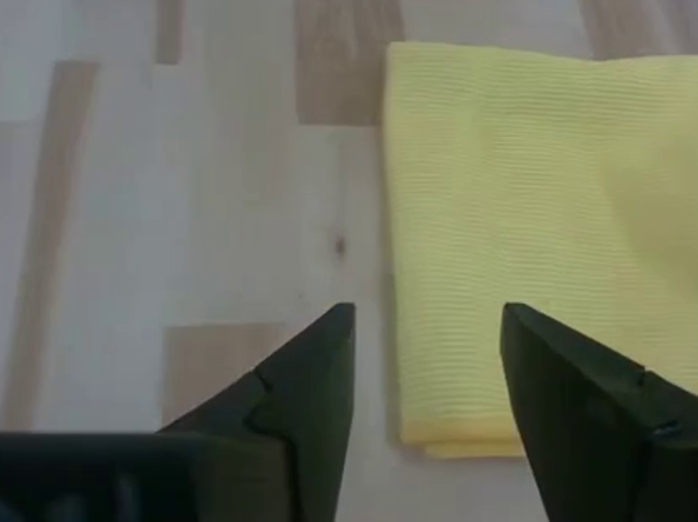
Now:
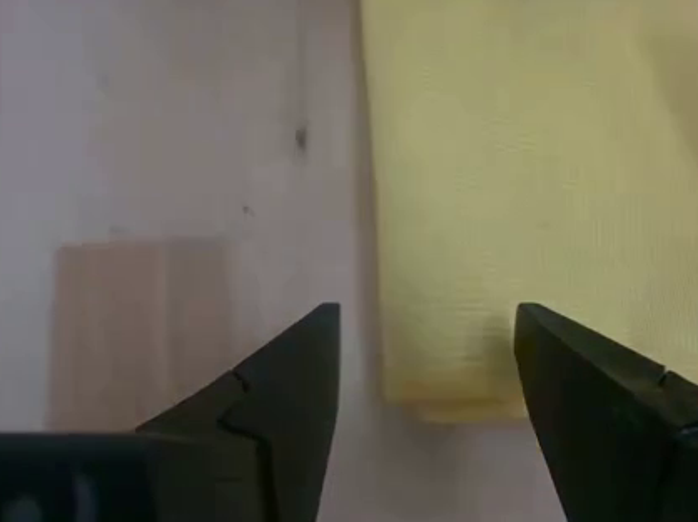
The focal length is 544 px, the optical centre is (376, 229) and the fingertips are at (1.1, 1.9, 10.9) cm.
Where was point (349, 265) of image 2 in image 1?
[375, 342]
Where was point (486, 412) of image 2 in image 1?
[483, 450]
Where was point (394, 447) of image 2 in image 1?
[407, 481]
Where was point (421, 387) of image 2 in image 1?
[429, 425]
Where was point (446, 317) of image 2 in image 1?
[448, 367]
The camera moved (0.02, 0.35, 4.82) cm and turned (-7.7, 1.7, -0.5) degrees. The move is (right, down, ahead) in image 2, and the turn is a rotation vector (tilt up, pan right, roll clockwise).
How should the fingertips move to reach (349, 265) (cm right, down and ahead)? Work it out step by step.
Match in image 1: (375, 342)
Lens distortion: small
Without the rotation = (375, 342) rotated by (7.7, -1.7, 0.5) degrees = (358, 267)
Disparity in x = 358 - 349 = 9 px, too small to triangulate
Depth by eye: about 13.2 cm
Right of the camera = (x - centre x) * depth / focal length = (349 - 376) * 13.2 / 544 = -0.7 cm
Down from the camera = (y - centre y) * depth / focal length = (265 - 229) * 13.2 / 544 = 0.9 cm
Offset = (right, down, depth) - fingertips = (-0.7, 0.9, 13.2) - (1.1, 1.9, 10.9) = (-1.8, -1.0, 2.3) cm
Between the fingers? no
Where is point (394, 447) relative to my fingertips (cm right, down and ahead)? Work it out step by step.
Match in image 1: (407, 481)
Lens distortion: small
Without the rotation = (407, 481) rotated by (7.7, -1.7, 0.5) degrees = (388, 397)
Disparity in y = 397 - 447 = -50 px
Pixels from centre = 397 - 229 = 168 px
Depth = (focal length * move down - pixels from centre * move ahead) / disparity = (544 * 0.35 - 168 * 4.82) / (-50) = (190.4 - 809.76) / (-50) = -619.36 / (-50) = 12.4 cm
Right of the camera = (x - centre x) * depth / focal length = (394 - 376) * 12.4 / 544 = 0.4 cm
Down from the camera = (y - centre y) * depth / focal length = (447 - 229) * 12.4 / 544 = 5.0 cm
Offset = (right, down, depth) - fingertips = (0.4, 5.0, 12.4) - (1.1, 1.9, 10.9) = (-0.7, 3.1, 1.5) cm
Between the fingers? no
